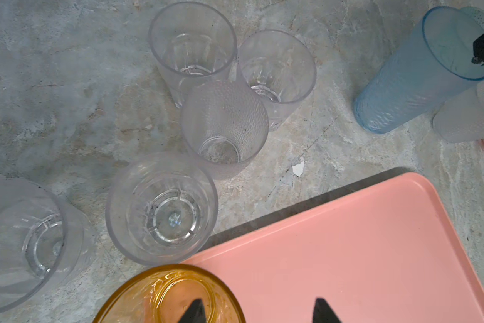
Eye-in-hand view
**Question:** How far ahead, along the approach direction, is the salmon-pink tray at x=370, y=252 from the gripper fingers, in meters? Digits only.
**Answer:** 0.174

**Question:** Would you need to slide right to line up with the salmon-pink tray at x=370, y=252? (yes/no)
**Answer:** Yes.

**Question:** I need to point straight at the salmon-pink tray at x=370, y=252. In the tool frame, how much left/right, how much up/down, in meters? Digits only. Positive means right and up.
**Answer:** 0.137, -0.152

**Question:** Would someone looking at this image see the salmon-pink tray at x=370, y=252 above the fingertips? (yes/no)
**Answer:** Yes.

